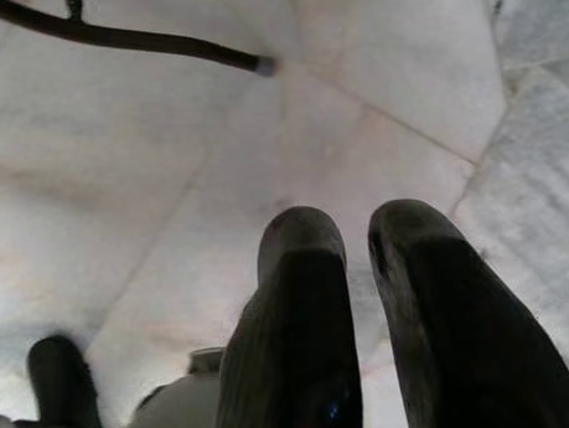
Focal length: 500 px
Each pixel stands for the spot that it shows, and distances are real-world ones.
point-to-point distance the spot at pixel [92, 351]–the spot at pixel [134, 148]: 0.271 m
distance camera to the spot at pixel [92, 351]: 0.655 m
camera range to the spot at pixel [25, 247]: 0.667 m
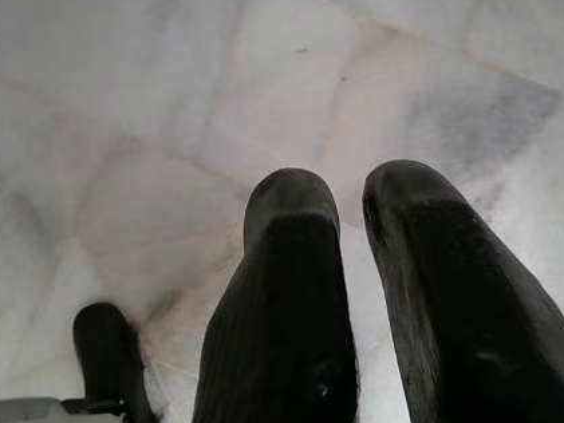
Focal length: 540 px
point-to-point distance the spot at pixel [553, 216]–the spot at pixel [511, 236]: 0.057 m
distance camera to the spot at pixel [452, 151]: 0.655 m
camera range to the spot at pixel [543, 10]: 0.653 m
